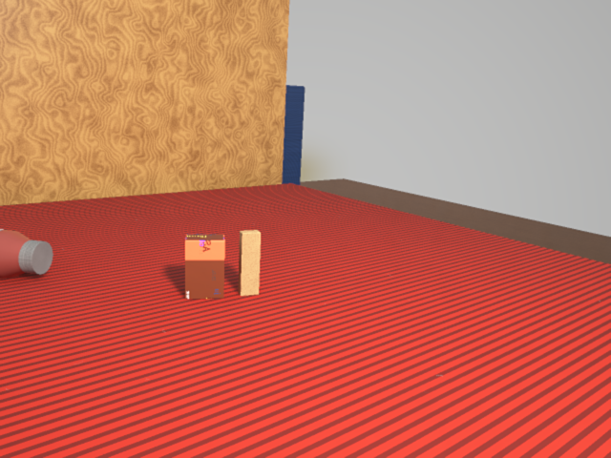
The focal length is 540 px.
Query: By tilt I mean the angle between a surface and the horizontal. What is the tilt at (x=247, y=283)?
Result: approximately 90°
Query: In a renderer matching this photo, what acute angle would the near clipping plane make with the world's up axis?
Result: approximately 14°
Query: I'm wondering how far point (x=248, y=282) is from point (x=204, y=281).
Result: approximately 4.0 cm
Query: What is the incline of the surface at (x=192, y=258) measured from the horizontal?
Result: approximately 90°
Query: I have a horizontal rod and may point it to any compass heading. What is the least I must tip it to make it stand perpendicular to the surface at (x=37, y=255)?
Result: approximately 2°
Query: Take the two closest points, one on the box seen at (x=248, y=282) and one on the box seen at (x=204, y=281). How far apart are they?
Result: approximately 1.3 cm
